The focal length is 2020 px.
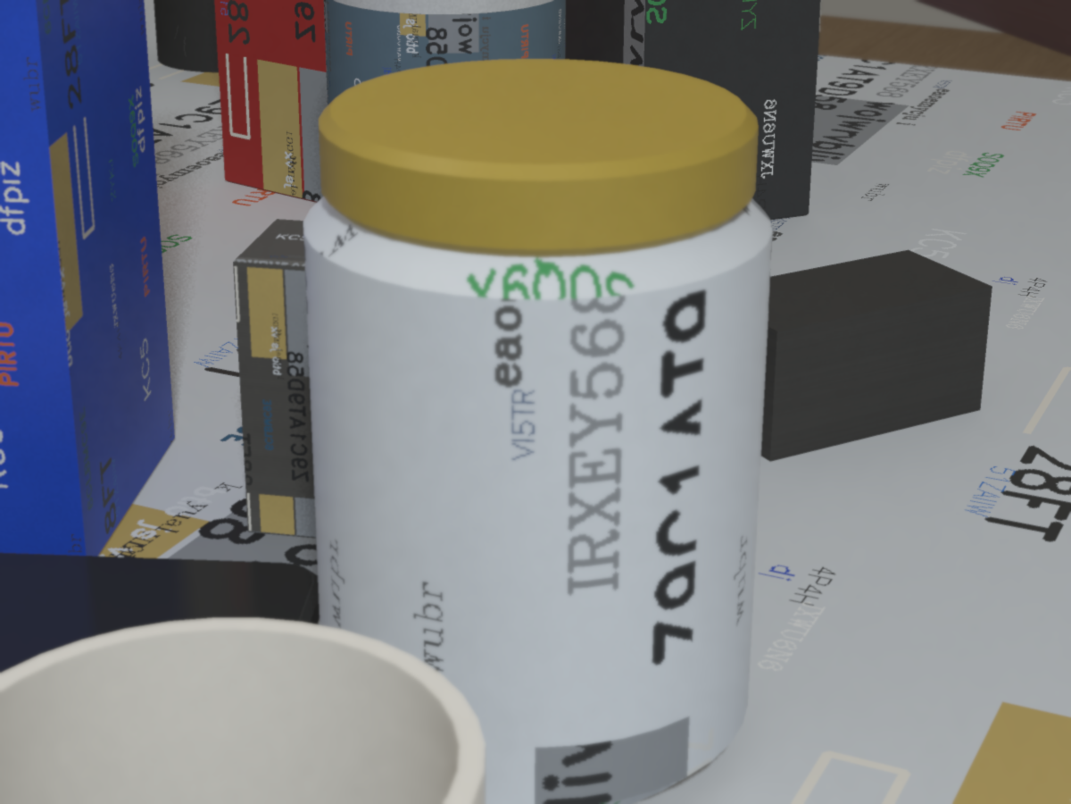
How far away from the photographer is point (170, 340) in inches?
22.40

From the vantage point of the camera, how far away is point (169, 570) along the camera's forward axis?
0.423 m

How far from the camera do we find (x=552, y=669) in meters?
0.336

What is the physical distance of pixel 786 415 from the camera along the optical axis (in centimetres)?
49.2

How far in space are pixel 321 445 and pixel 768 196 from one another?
351mm

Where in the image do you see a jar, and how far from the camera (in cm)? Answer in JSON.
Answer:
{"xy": [545, 406], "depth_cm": 31.8}

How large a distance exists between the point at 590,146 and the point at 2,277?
0.152 metres

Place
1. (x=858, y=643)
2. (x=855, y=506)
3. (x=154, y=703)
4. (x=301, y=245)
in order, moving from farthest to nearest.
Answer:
(x=855, y=506), (x=301, y=245), (x=858, y=643), (x=154, y=703)

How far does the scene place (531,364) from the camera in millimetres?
315

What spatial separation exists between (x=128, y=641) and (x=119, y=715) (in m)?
0.010

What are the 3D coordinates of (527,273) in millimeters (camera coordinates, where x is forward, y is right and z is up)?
(313, -1, 20)

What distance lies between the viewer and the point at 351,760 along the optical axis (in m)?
0.264

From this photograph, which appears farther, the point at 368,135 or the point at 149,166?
the point at 149,166

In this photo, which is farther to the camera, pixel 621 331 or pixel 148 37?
pixel 148 37

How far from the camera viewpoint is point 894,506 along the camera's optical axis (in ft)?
1.547

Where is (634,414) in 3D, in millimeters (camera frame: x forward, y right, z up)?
(322, 16, -2)

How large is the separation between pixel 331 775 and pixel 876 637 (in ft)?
0.582

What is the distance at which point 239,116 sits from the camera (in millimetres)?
698
